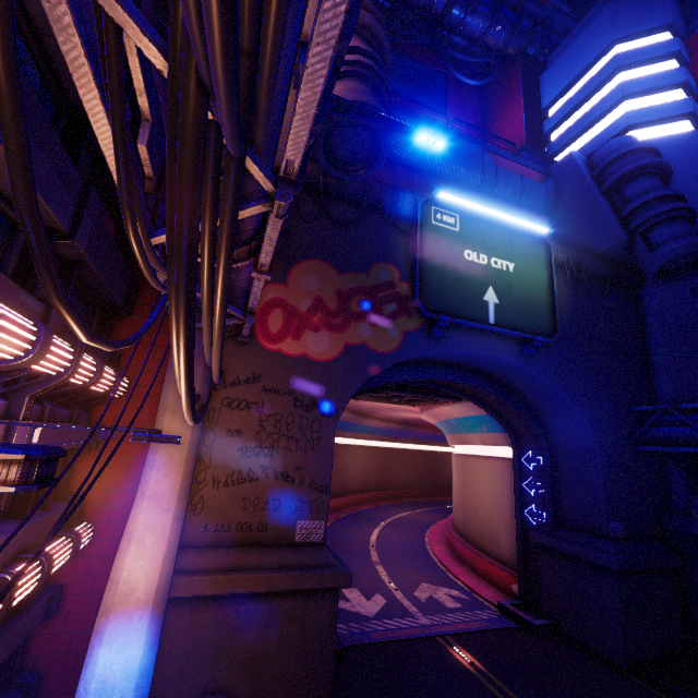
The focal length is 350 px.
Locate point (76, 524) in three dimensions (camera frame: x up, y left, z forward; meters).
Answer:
(-5.43, 8.44, 10.82)

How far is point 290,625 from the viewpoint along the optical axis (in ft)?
33.6

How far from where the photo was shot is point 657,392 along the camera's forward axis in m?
18.7

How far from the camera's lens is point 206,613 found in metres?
9.62

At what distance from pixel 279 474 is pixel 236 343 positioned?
4637 millimetres

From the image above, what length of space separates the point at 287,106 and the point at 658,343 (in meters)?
22.6

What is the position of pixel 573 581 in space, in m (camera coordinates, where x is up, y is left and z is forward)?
(-10.88, -10.48, 16.31)

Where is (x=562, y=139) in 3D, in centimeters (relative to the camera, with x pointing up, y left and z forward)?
(1649, -1674, 2741)

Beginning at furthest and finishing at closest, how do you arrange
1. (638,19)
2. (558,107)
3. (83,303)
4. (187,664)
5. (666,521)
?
(558,107)
(638,19)
(666,521)
(83,303)
(187,664)

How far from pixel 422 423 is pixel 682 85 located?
44.9 meters

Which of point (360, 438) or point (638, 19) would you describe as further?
point (360, 438)

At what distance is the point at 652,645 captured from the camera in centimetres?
1460

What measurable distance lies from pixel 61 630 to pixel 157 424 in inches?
288

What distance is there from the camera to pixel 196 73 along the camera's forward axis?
7.09ft

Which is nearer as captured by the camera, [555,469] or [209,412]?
[209,412]

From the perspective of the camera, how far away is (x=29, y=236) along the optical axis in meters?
2.46

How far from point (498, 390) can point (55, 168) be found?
1893cm

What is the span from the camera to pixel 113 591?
686 cm

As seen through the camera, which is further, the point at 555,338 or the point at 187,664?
the point at 555,338

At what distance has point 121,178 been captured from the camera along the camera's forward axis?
315 centimetres

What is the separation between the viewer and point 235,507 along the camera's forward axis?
10.8m

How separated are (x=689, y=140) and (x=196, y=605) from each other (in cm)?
3351

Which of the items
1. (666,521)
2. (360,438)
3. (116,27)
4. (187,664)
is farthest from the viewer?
(360,438)
